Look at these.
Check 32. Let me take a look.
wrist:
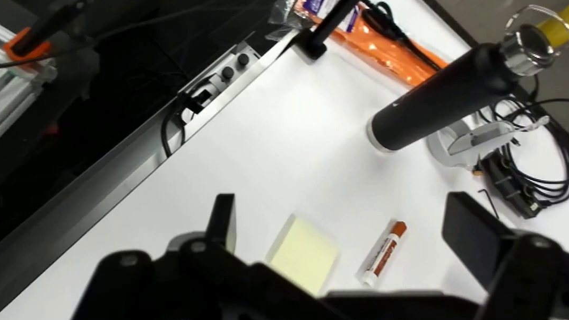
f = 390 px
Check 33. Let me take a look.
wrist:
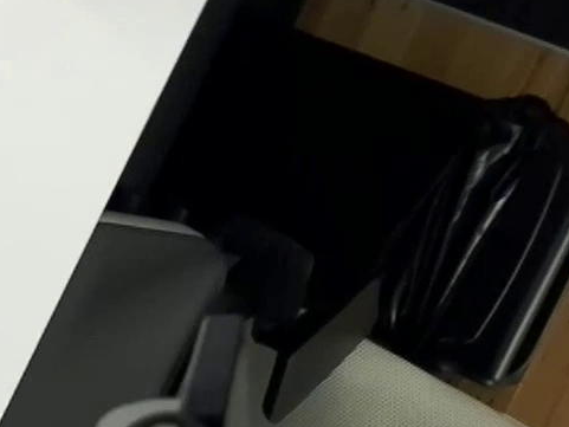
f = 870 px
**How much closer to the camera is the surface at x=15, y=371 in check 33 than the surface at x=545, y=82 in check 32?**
1583 millimetres

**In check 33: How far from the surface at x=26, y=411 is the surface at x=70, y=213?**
560 millimetres

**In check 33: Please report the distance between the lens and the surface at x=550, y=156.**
1577 millimetres

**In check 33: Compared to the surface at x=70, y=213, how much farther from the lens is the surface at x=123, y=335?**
589 millimetres

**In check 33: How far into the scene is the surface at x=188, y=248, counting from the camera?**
1128 millimetres

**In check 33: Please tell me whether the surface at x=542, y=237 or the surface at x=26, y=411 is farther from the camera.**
the surface at x=542, y=237

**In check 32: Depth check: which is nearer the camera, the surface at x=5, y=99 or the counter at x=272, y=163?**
the surface at x=5, y=99

